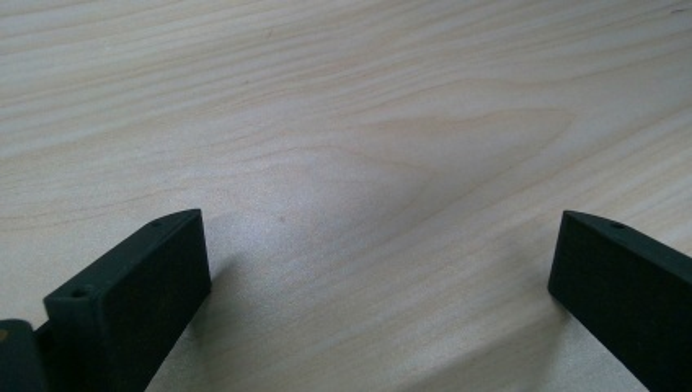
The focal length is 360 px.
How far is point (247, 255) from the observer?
0.15 m

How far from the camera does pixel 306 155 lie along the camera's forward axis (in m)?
0.17

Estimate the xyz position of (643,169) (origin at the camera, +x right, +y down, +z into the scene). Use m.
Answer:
(0.142, -0.013, 0.168)

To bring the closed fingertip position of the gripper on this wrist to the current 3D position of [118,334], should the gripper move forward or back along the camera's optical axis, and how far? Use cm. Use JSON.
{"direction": "back", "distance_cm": 4.7}

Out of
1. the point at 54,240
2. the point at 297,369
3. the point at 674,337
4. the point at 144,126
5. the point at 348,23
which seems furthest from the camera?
the point at 348,23

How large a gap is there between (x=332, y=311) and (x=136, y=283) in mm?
78

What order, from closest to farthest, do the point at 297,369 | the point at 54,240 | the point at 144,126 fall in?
1. the point at 297,369
2. the point at 54,240
3. the point at 144,126

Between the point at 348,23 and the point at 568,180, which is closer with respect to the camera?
the point at 568,180

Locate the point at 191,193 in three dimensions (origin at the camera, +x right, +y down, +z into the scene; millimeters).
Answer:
(-70, -1, 159)

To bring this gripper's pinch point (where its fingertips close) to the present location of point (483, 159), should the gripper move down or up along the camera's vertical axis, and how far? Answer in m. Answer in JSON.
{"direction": "up", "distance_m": 0.025}

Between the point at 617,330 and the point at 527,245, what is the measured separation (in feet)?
0.22

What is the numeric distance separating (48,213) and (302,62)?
14.1cm

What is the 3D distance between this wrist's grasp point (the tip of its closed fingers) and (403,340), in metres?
0.05

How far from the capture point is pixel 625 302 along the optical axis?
8.2 cm

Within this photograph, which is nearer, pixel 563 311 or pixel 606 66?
pixel 563 311

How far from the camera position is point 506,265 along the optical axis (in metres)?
0.14

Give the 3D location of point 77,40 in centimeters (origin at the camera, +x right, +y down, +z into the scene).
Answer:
(-15.8, -9.2, 20.6)

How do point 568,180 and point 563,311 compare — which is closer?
point 563,311

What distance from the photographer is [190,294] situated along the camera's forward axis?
0.10m

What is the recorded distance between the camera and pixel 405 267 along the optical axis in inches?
5.67

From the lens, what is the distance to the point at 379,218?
0.15 meters

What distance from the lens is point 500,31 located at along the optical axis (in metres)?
0.21

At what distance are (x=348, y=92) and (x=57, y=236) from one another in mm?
148

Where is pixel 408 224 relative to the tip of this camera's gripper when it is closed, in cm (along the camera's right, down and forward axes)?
(1.7, 0.5, 4.0)

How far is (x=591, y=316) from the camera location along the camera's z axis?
9.3 centimetres

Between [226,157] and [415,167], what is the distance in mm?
90

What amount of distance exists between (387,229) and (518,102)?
10.4 centimetres
